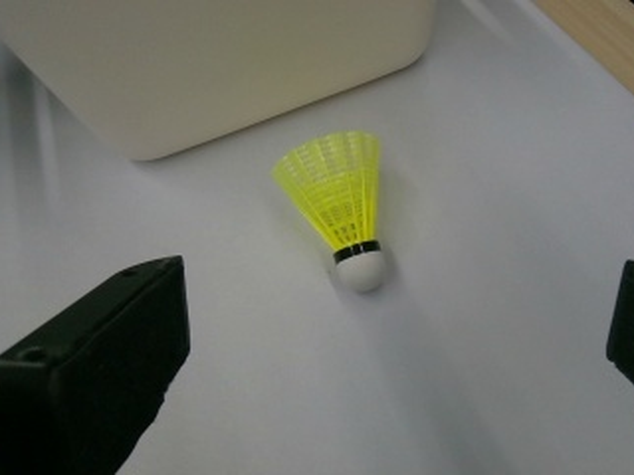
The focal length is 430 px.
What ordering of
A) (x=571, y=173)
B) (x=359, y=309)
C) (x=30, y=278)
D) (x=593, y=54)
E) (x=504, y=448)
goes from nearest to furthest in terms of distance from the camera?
(x=504, y=448), (x=359, y=309), (x=571, y=173), (x=30, y=278), (x=593, y=54)

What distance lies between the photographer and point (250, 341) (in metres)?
0.240

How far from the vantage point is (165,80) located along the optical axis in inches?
9.78

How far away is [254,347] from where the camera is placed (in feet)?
0.780

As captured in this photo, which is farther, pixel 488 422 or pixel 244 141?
pixel 244 141

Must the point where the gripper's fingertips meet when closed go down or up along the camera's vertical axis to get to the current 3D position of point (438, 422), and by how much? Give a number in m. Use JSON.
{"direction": "down", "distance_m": 0.084}

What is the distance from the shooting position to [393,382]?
0.218m

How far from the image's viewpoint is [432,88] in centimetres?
30.8

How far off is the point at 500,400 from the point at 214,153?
0.236 m

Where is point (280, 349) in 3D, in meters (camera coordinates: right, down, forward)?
(-0.019, 0.060, 0.235)

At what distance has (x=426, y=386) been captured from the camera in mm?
214

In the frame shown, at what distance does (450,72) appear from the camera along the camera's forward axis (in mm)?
313

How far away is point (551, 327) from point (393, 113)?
0.572 feet

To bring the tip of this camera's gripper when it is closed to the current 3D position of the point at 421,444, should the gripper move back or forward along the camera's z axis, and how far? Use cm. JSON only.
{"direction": "forward", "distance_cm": 9.1}

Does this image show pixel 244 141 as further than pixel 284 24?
Yes

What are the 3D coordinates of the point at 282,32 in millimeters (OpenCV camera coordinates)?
(-19, -117, 247)

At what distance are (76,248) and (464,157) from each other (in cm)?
25.7

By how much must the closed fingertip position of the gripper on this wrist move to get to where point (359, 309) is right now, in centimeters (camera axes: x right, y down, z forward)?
(0.6, 3.4, 12.8)

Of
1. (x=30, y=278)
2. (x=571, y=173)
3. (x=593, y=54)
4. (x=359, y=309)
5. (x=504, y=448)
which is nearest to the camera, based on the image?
(x=504, y=448)

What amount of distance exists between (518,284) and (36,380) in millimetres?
229

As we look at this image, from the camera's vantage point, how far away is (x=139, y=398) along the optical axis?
0.075 meters

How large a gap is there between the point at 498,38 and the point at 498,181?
135 millimetres

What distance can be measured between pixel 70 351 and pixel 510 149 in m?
0.278

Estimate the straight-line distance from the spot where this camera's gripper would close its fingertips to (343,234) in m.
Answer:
0.121

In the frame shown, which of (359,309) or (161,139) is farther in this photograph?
(161,139)

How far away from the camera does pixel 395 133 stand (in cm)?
29.3

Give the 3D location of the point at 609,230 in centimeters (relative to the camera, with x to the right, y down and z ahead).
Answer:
(17.2, -0.4, 23.9)
